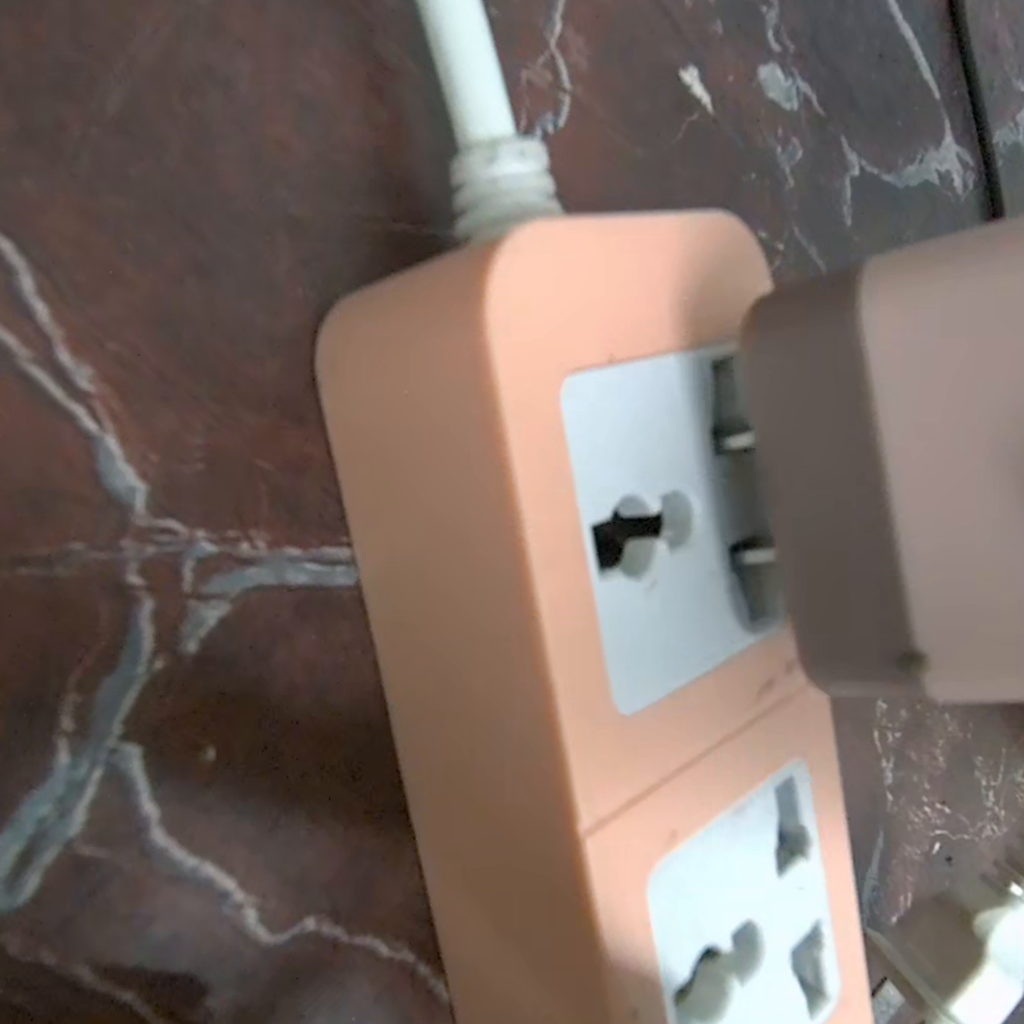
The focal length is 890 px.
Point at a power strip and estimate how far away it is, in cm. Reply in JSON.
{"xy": [605, 704], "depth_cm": 9.1}
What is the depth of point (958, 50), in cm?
21.4
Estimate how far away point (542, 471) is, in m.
0.09
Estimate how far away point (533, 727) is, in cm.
9.0
